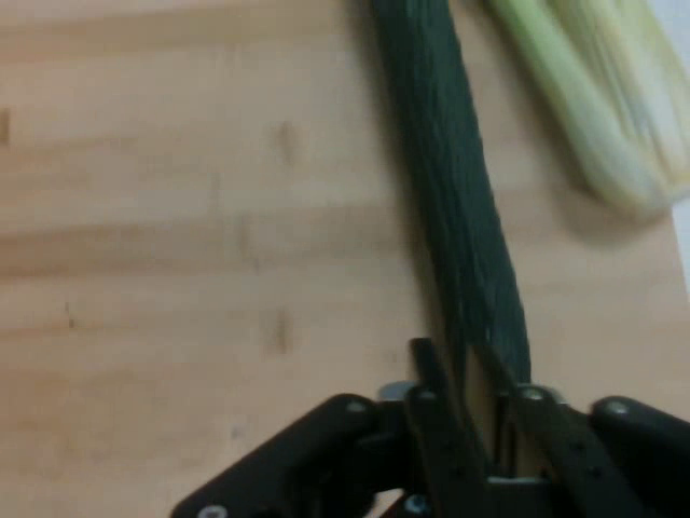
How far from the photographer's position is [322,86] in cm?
34.3

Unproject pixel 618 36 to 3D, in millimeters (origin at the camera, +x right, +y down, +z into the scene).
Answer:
(127, -104, 308)

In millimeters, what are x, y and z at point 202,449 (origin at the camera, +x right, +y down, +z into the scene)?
(-67, 89, 305)

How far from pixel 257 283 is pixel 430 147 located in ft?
0.35

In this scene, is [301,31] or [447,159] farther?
[301,31]

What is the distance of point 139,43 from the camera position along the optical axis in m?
0.35

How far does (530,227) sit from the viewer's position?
0.32 m

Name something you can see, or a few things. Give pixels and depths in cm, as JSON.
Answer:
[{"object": "cucumber", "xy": [452, 195], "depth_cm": 28.6}]

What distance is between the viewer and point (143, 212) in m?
0.33

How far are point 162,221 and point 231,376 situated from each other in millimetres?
86

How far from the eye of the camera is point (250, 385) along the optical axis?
31.0 centimetres

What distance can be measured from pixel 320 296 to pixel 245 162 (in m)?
0.08

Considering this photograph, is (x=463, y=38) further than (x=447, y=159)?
Yes

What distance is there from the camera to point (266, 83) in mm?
345

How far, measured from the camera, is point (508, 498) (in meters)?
0.11

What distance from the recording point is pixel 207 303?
31.9cm

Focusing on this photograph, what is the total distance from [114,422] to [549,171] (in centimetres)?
24.3
